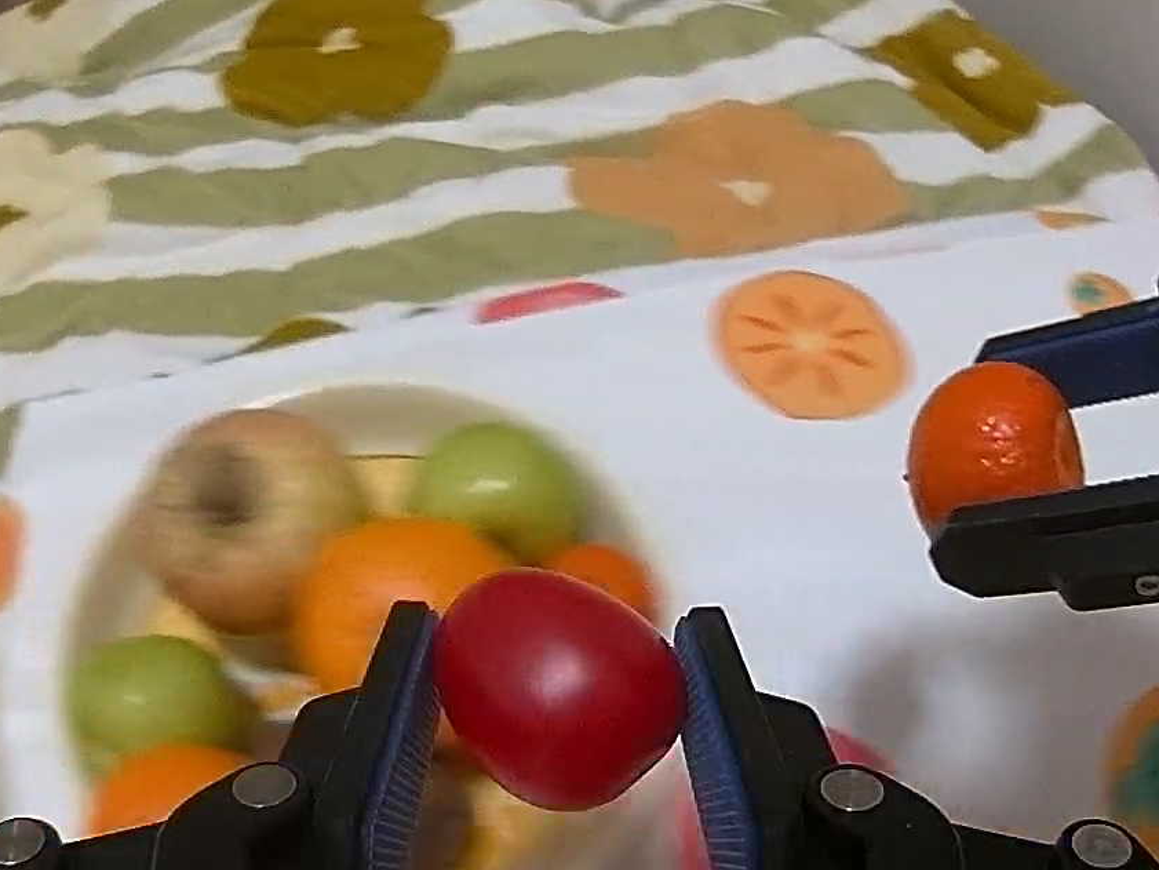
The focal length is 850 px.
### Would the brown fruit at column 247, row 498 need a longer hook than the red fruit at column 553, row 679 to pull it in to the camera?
yes

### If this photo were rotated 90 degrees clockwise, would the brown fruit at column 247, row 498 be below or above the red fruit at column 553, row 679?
above

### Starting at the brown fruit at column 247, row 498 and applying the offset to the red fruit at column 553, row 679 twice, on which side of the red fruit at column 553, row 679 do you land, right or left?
right

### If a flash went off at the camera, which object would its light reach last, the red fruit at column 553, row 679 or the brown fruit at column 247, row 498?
the brown fruit

